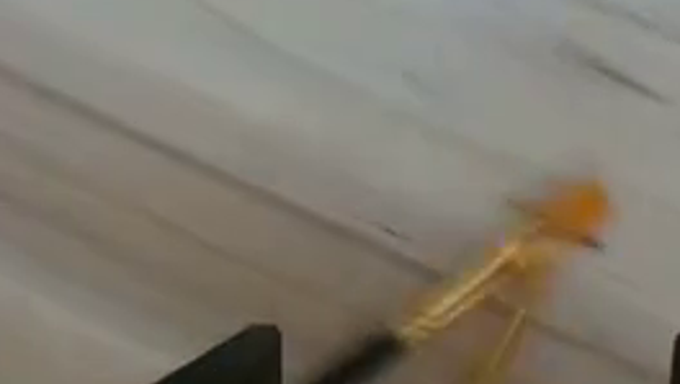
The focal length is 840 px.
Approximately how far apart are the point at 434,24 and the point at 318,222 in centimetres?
3.9

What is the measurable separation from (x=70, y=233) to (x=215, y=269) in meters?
0.026

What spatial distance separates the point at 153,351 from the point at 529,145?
2.94 inches

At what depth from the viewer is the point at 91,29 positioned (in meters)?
0.147

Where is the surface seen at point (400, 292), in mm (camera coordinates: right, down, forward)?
(11, 17, 143)

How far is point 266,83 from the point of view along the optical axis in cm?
14.4

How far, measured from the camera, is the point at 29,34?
0.149 m

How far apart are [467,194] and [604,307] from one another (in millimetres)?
30

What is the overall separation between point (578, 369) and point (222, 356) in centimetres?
7.1

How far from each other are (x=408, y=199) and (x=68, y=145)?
0.060 meters

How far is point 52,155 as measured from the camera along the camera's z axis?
149mm

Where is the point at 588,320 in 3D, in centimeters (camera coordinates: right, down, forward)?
(4.3, 2.2, 14.0)

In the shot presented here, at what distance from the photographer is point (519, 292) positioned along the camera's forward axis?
0.141 metres

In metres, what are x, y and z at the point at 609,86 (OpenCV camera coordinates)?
(0.045, -0.018, 0.137)

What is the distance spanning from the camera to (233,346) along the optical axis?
0.325 feet

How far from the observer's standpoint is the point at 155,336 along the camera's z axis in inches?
5.87

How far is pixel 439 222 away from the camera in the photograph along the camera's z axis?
0.465 ft

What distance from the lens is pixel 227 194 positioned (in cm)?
14.6
